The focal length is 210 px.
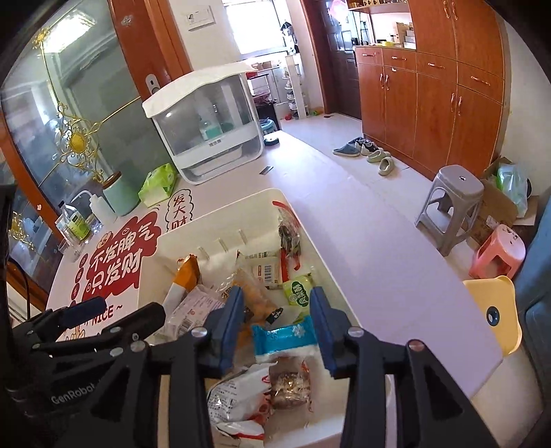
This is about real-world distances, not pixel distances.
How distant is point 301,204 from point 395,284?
0.231 m

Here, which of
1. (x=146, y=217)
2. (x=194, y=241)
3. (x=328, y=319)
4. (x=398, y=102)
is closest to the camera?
(x=328, y=319)

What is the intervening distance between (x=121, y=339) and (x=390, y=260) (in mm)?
325

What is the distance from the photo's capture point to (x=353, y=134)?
2105 millimetres

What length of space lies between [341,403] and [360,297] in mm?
141

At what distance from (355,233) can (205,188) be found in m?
0.407

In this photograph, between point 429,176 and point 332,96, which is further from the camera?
point 332,96

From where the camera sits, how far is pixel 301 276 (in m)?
0.278

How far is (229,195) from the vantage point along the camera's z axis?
486 mm

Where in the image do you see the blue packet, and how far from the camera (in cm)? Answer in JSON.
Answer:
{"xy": [284, 338], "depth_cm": 20.2}

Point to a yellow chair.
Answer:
(492, 310)

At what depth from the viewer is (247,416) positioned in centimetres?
13.9

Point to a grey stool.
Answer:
(451, 200)

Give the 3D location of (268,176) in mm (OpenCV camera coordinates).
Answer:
(-18, -149, 500)

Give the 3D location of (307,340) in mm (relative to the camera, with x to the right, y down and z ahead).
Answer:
(33, 109, 202)

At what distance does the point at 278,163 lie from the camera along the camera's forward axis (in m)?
0.535

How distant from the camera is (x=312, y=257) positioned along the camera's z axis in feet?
0.823

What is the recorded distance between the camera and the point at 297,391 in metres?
0.173

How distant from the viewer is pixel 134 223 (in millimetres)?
531

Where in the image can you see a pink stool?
(499, 255)

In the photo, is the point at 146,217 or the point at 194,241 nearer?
the point at 194,241
